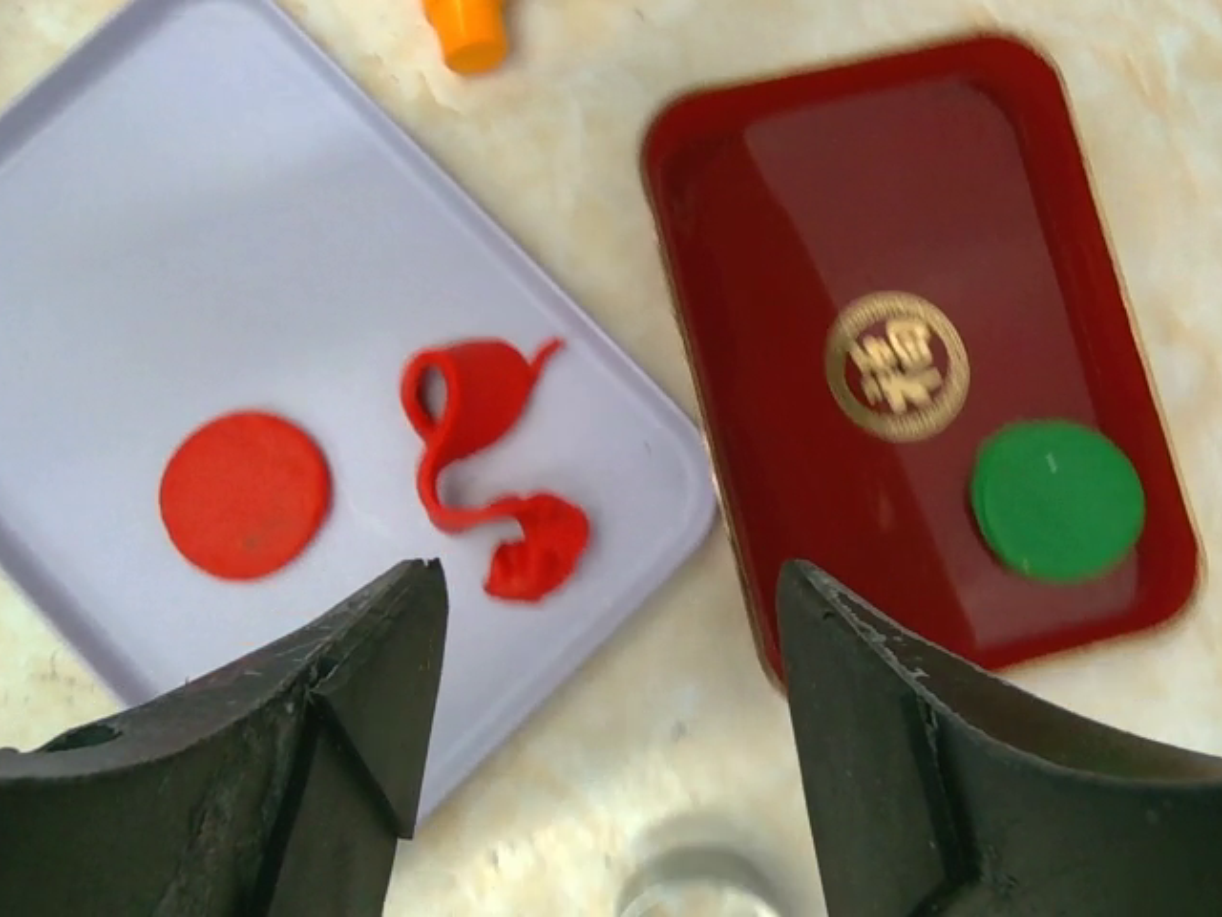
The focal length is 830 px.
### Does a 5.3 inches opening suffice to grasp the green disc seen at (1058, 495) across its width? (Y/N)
Y

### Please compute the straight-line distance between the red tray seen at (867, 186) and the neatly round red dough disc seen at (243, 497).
11 inches

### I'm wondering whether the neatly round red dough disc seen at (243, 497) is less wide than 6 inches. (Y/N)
Y

